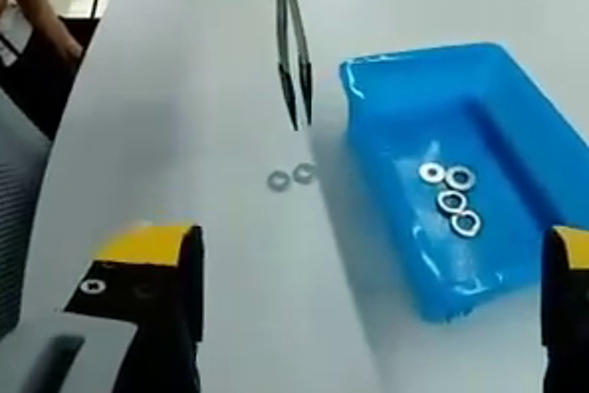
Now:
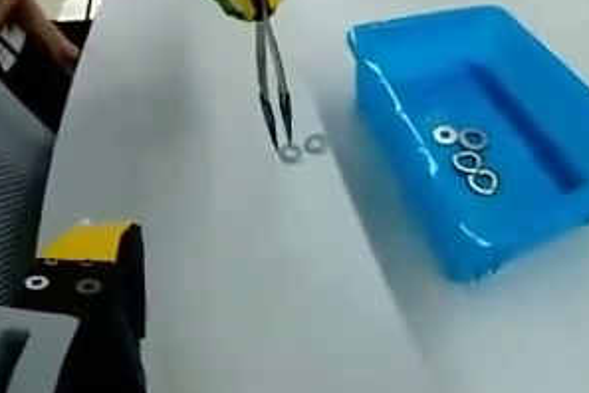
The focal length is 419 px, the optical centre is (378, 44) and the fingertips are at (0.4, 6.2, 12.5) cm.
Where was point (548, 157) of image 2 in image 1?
[533, 201]
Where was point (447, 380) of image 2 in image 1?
out of view
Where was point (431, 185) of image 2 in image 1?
[413, 224]
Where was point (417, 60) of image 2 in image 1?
[411, 96]
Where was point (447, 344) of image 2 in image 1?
[416, 384]
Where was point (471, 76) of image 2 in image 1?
[464, 113]
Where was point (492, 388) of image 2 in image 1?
out of view
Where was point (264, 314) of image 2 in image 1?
[242, 341]
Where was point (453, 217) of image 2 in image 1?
[432, 258]
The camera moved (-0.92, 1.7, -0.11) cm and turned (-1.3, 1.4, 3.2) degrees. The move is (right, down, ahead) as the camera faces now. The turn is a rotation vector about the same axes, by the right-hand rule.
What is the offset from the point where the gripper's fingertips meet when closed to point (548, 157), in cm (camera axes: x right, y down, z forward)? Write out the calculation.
In image 1: (533, 201)
Lens distortion: too large to triangulate
Estimated depth ≈ 24.8 cm
Right of the camera ≈ 10.9 cm
Down from the camera ≈ 7.3 cm
From the fingertips = (right, down, depth) - fingertips = (10.9, 7.3, 24.8) - (0.4, 6.2, 12.5) = (10.5, 1.1, 12.3) cm
Between the fingers? no
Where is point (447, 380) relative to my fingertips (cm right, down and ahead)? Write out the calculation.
In image 1: out of view, so can't triangulate
Estimated depth ≈ 13.9 cm
Right of the camera ≈ 3.0 cm
Down from the camera ≈ 14.8 cm
From the fingertips = (right, down, depth) - fingertips = (3.0, 14.8, 13.9) - (0.4, 6.2, 12.5) = (2.6, 8.6, 1.4) cm
Between the fingers? no
